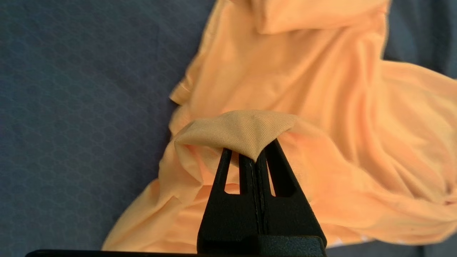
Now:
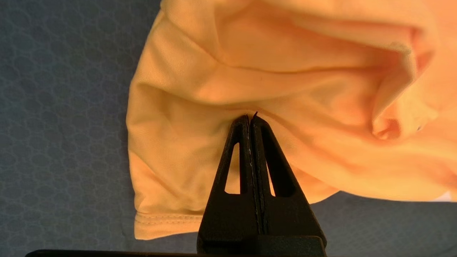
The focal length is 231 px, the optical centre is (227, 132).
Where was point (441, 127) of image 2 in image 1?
[321, 194]
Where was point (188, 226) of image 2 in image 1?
out of view
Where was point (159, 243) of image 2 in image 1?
out of view
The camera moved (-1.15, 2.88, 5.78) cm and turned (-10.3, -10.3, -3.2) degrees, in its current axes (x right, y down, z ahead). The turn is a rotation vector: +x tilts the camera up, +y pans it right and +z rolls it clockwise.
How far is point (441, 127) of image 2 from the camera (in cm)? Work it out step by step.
Match in image 1: (321, 194)
Lens distortion: too large to triangulate
Estimated depth ≈ 13.7 cm
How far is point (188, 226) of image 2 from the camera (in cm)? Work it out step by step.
Match in image 1: out of view, so can't triangulate
Estimated depth ≈ 13.4 cm
